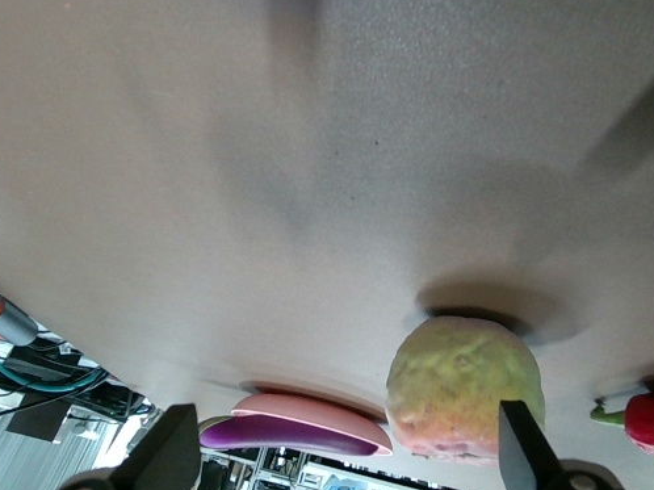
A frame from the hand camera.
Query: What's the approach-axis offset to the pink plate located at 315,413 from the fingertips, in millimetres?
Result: 359 millimetres
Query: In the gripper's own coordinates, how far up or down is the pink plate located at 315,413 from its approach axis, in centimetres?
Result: down 18.3 centimetres
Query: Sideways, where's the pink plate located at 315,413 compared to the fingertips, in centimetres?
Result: left 5.7 centimetres
